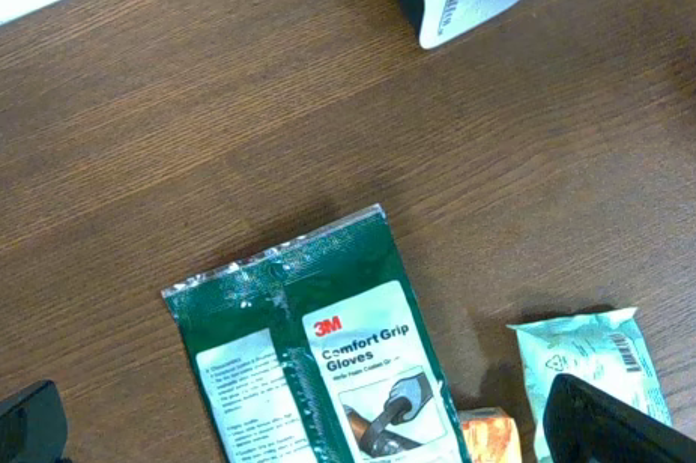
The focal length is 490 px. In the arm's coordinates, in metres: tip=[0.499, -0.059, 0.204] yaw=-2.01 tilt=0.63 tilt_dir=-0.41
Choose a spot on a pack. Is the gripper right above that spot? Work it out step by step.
Pack: pixel (325, 391)
Where the gripper would land: (311, 347)
Offset right in the image ~ 0.008 m
Offset up in the image ~ -0.024 m
Image right, in the arm's axes = (cos(yaw), sin(yaw)) = (cos(-2.01), sin(-2.01)) = (-0.425, -0.905)
Image up, in the arm's axes = (-sin(yaw), cos(yaw)) = (0.905, -0.425)
Move = offset right * image right + offset up * image up = 0.008 * (-0.425, -0.905) + (-0.024) * (0.905, -0.425) = (-0.025, 0.003) m
Target = tip + move = (0.499, -0.059) + (-0.025, 0.003) = (0.474, -0.056) m
Length of the move = sqrt((-0.025)**2 + 0.003**2) = 0.025 m
Lined up (within 0.02 m)? 0.025 >= 0.02, so no
